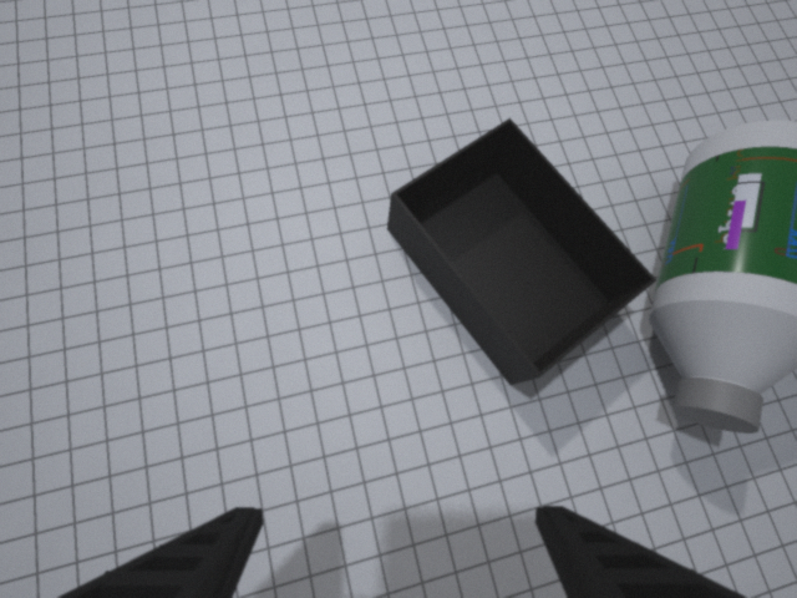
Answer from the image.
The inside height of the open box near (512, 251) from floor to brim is 4 centimetres.
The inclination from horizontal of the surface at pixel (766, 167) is 31 deg.
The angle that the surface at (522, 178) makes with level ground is 90 deg.
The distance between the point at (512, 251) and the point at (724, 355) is 10 centimetres.
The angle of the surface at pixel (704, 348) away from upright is 25 deg.
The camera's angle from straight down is 16 deg.
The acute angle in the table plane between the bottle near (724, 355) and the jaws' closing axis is 68 deg.
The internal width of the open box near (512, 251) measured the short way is 7 centimetres.
